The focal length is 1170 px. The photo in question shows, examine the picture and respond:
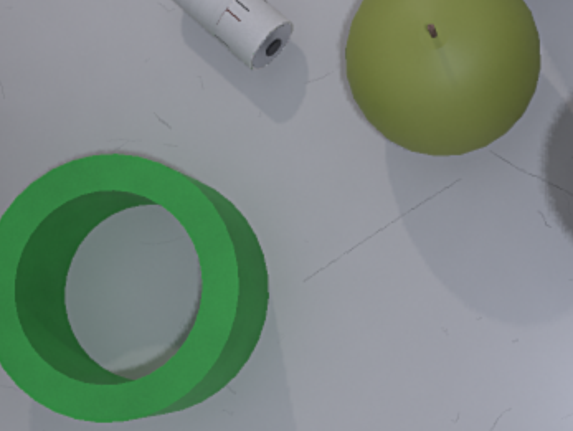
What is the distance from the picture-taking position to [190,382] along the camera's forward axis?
0.453 meters

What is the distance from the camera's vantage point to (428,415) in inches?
18.83

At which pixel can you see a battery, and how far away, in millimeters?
(228, 9), 489 millimeters

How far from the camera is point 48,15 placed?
0.536 metres

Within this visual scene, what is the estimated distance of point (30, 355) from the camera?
46.9 cm

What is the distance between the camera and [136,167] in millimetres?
467

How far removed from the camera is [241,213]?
506 mm
